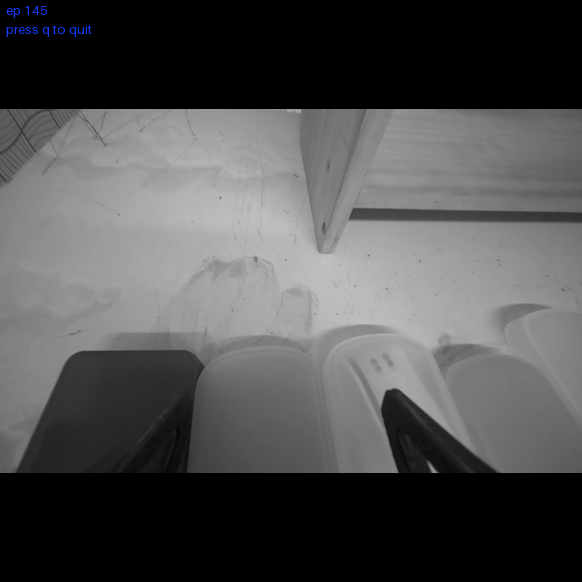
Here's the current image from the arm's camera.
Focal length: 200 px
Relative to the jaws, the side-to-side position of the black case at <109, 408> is 90 millimetres left.
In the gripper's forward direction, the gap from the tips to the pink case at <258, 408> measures 11 millimetres.
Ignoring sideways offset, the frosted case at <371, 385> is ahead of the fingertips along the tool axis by 24 millimetres.
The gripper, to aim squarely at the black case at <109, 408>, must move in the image down.
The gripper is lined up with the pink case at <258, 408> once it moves 16 millimetres left and 21 millimetres down.
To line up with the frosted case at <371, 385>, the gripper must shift right.
